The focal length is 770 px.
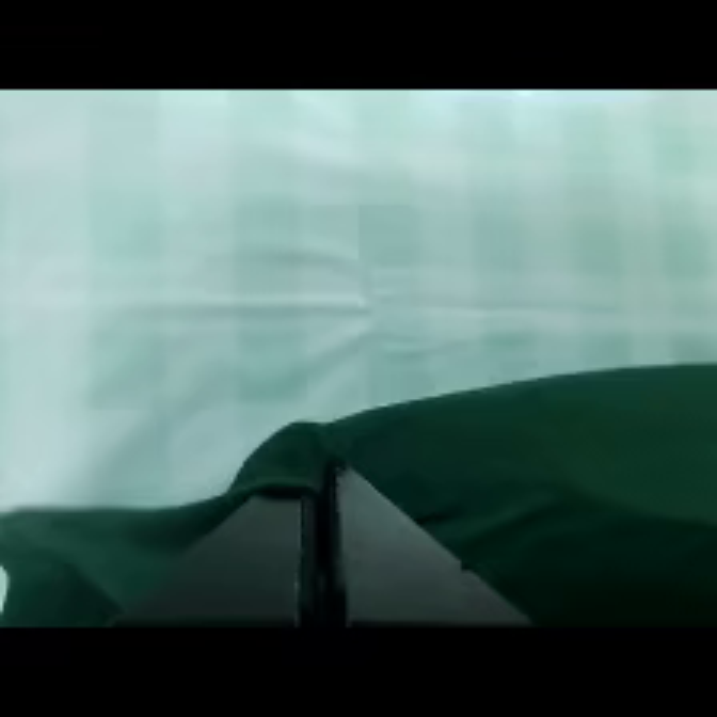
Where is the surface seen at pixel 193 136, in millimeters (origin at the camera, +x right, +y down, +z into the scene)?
(-79, -132, 431)

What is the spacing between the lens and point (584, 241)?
0.517 metres

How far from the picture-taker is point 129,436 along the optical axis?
1.290 ft

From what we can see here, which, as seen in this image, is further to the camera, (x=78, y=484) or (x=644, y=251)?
(x=644, y=251)

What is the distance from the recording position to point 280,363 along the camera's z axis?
43.0cm

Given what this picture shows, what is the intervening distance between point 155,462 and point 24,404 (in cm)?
7.0

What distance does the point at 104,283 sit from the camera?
15.81 inches

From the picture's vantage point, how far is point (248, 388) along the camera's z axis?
42.0 centimetres

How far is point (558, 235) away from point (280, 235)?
0.193 meters

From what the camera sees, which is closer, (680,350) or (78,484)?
(78,484)

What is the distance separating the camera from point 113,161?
1.353 feet

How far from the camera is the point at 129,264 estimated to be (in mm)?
408

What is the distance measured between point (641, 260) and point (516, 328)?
0.116 meters

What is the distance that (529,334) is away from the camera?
493 mm

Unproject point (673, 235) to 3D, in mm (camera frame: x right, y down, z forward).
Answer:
(241, -97, 546)

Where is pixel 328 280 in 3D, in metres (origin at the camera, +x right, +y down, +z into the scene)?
(-0.004, -0.053, 0.449)

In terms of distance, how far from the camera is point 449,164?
0.489 metres

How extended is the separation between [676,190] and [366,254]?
0.832ft

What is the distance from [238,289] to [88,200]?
9.2 cm

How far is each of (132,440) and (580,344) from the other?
0.960 ft
